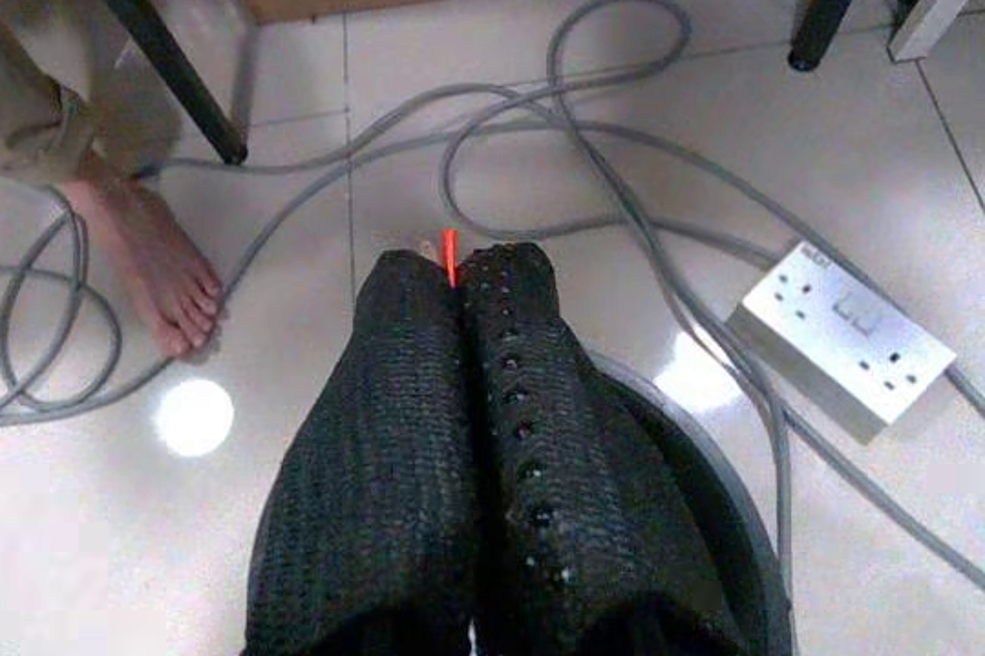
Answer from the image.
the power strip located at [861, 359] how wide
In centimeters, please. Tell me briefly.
About 9.3 cm across.
